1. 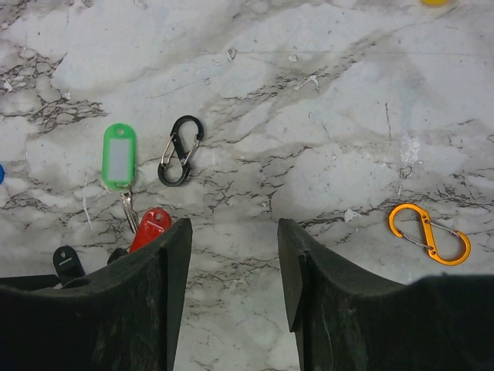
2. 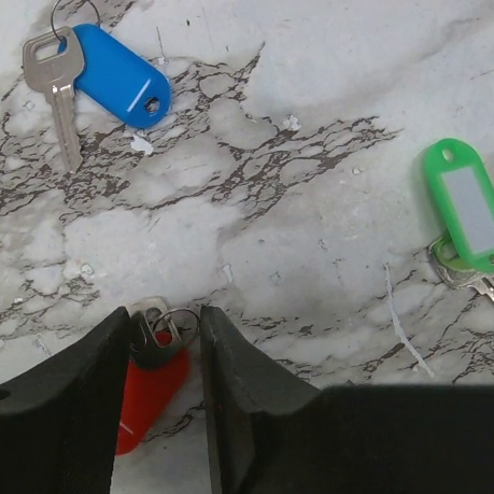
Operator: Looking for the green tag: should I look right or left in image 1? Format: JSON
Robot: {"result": "left"}
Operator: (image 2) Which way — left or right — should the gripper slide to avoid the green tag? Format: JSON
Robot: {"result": "left"}
